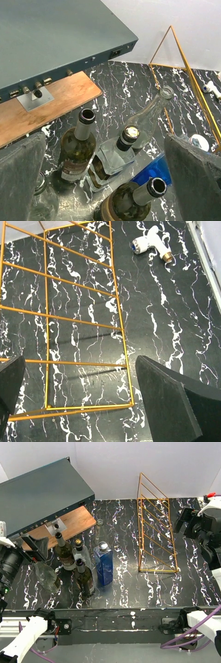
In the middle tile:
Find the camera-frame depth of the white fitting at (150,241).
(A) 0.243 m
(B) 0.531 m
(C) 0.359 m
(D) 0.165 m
B
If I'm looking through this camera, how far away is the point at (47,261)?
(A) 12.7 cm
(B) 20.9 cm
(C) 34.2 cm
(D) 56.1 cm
D
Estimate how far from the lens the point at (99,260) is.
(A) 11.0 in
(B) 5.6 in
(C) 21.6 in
C
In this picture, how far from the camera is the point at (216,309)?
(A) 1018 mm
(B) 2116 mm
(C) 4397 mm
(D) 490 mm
D
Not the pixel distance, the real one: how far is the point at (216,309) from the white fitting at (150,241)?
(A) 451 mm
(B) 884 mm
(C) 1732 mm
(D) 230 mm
D
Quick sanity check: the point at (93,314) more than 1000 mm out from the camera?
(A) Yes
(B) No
B
